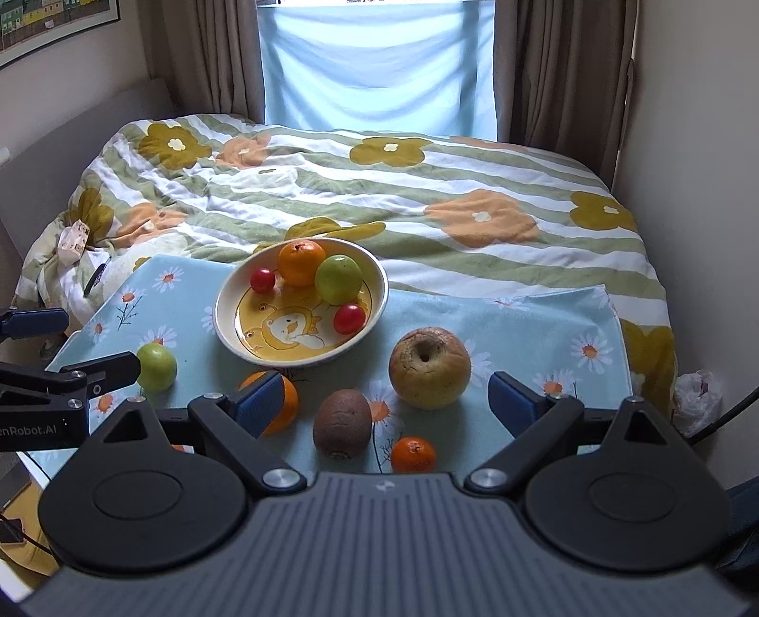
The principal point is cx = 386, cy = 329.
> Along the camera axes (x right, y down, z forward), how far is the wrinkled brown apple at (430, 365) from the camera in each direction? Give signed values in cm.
(3.8, 5.9, 28.2)
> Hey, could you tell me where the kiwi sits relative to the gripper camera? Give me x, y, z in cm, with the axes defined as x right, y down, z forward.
(-3.2, 10.2, 27.4)
